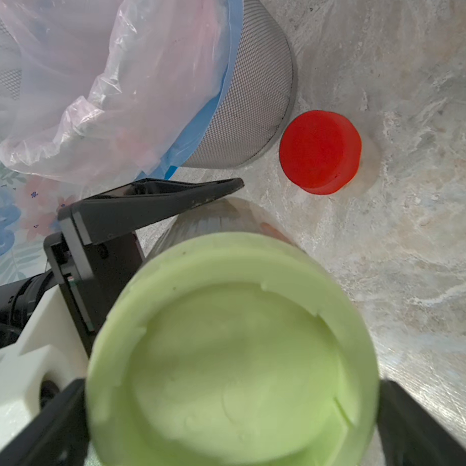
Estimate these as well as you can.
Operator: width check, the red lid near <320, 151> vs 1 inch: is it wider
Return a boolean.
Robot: true
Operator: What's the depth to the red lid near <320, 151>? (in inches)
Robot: Somewhere near 11.7 inches.
